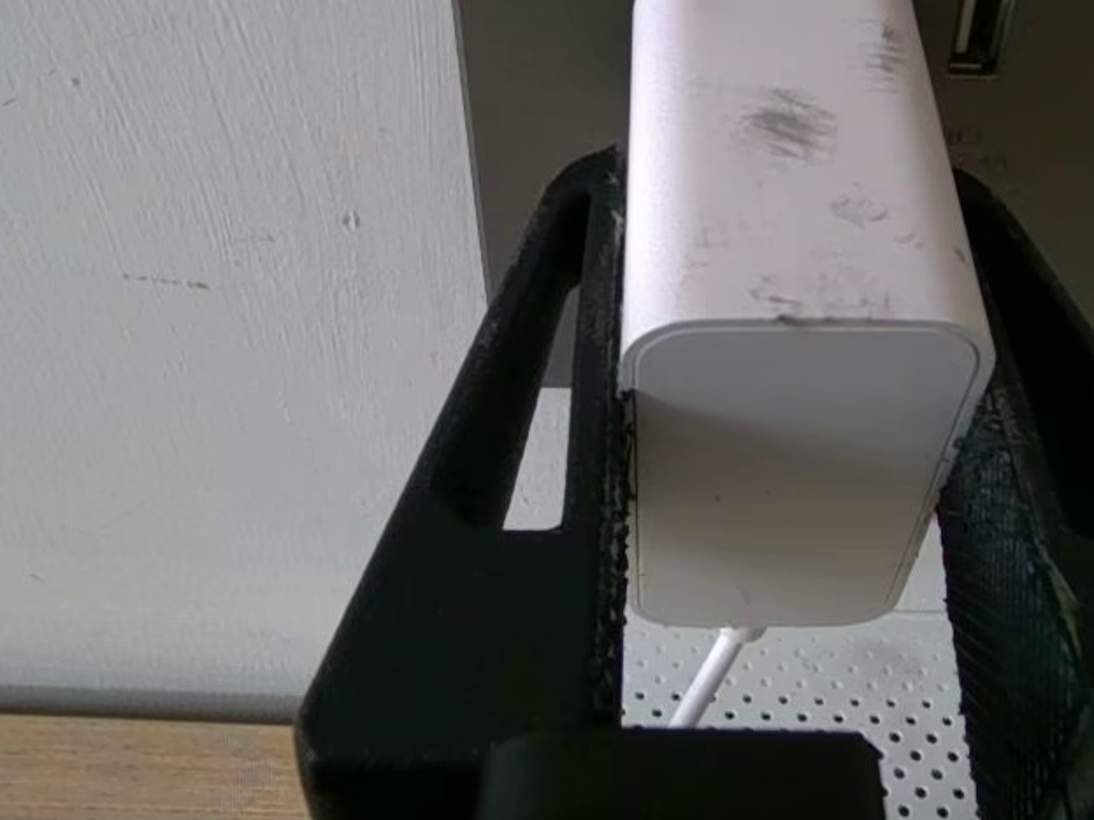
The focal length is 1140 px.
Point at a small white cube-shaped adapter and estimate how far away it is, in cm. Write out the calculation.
Pixel: (805, 323)
Endpoints: (624, 295), (980, 295)
Apparent size = 980 - 624 = 356 px
Real size ≈ 3.0 cm
Distance = focal length * real size / apparent size = 1140 * 3.0 / 356 = 9.6 cm
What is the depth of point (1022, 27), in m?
0.138
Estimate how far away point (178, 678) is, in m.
0.262
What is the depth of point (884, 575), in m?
0.120
